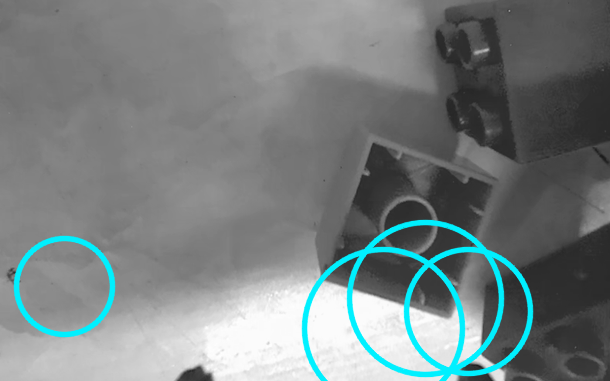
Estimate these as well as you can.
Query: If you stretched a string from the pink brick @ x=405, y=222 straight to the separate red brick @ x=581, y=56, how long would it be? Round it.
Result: 2 in
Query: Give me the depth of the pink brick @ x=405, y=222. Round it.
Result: 5 in
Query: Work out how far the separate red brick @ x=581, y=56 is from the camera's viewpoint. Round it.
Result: 4 in
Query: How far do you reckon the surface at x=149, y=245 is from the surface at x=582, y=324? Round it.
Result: 4 in
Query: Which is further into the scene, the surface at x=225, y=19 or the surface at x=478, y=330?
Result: the surface at x=478, y=330
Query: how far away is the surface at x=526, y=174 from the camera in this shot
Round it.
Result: 6 in
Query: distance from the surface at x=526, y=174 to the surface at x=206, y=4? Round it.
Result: 4 in
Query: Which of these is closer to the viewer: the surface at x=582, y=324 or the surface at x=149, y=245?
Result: the surface at x=582, y=324
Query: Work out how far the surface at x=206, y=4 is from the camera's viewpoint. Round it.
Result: 5 in
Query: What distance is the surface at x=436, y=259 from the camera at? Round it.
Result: 5 in
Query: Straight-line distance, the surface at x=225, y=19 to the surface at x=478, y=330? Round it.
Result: 4 in
